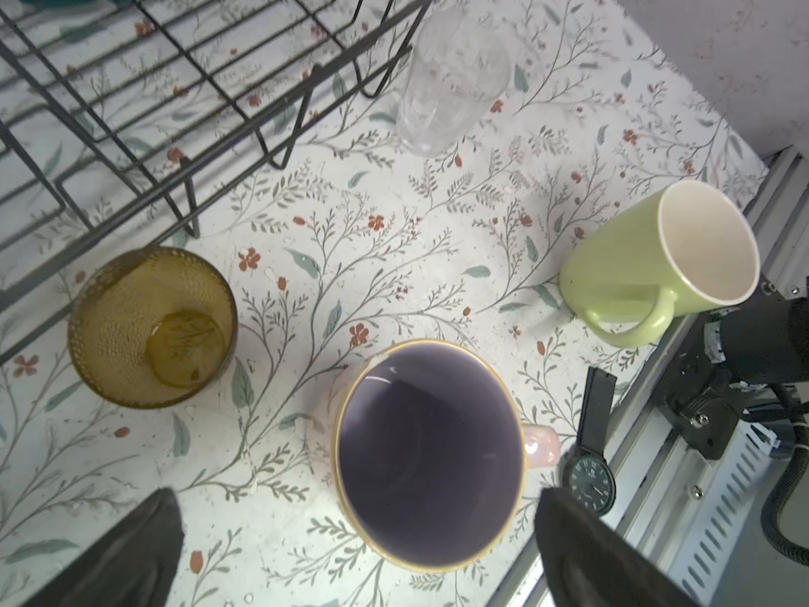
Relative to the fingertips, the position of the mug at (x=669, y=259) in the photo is higher.
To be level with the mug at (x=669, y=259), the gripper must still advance 16.0 cm.
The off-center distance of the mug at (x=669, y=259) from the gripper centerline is 18.9 cm right.
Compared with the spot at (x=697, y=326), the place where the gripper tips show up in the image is lower.
